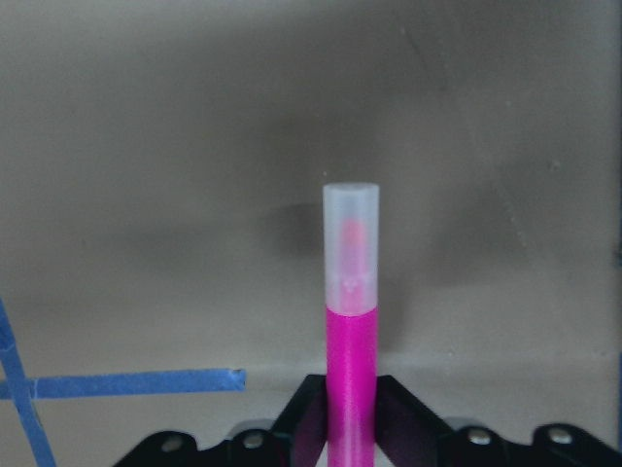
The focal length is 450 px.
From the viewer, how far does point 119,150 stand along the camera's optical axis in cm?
16.2

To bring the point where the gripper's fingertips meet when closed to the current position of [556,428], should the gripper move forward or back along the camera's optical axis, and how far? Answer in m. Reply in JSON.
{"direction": "back", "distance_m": 0.058}

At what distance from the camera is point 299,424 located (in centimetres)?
11.8

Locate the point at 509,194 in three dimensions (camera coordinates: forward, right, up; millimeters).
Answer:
(145, 63, 13)

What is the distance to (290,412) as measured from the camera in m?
0.126

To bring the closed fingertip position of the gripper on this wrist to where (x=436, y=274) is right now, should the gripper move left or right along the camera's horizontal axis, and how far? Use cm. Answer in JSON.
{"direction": "right", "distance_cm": 3.0}

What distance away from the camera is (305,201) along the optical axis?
15.6 cm

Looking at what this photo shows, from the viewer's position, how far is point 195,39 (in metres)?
0.148

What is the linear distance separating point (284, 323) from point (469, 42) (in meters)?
0.113

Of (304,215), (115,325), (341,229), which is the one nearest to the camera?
(341,229)

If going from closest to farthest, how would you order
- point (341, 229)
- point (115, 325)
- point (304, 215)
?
point (341, 229) < point (304, 215) < point (115, 325)

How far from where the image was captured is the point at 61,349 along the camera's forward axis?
0.616ft

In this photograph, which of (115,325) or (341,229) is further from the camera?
(115,325)

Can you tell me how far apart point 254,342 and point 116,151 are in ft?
0.285

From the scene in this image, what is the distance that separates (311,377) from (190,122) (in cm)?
9.6

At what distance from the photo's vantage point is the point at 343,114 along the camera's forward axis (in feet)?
0.481

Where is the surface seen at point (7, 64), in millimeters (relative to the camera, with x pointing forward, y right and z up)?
(160, -109, 61)

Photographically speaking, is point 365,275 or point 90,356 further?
point 90,356

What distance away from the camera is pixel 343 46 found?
14.1 cm

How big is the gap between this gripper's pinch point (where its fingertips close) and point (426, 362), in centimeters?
3.1

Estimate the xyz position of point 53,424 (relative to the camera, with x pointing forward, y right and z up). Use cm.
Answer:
(19.9, -11.5, -8.4)

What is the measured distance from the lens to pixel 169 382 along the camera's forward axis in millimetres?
184

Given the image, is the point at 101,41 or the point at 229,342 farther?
the point at 229,342

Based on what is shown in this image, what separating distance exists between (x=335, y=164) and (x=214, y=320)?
76mm

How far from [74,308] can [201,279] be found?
57 mm

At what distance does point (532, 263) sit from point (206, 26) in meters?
0.132

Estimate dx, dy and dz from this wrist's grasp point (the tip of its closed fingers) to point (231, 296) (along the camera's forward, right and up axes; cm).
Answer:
(0.9, -4.3, 3.5)
